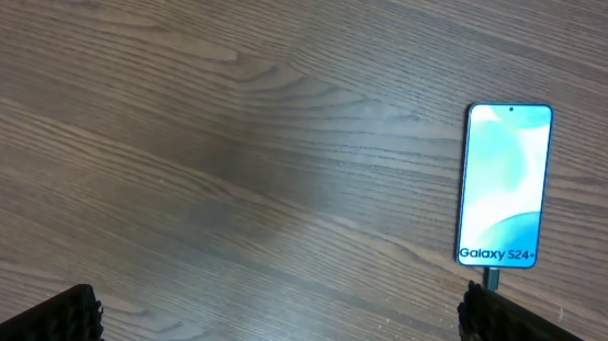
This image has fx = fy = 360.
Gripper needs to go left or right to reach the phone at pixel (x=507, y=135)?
right
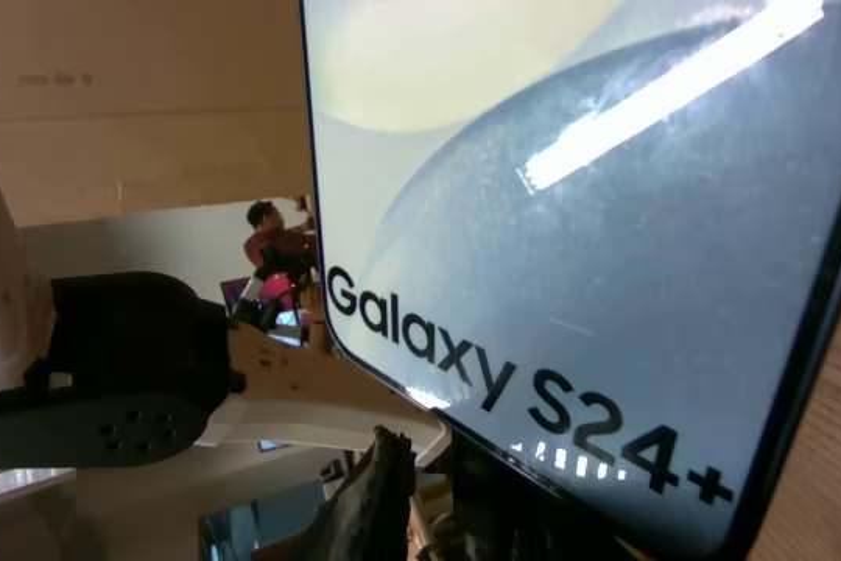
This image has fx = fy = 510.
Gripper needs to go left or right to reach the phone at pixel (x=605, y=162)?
right
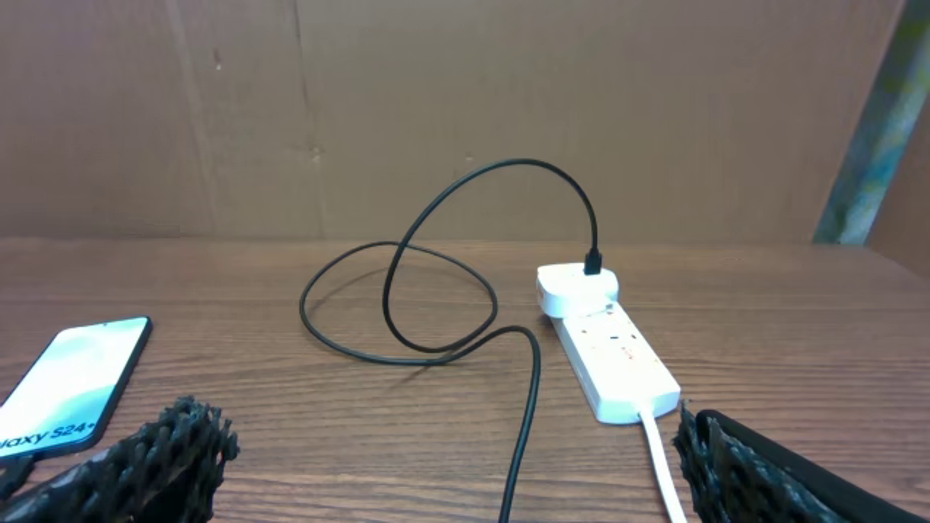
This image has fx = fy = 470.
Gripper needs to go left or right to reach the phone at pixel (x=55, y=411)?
left
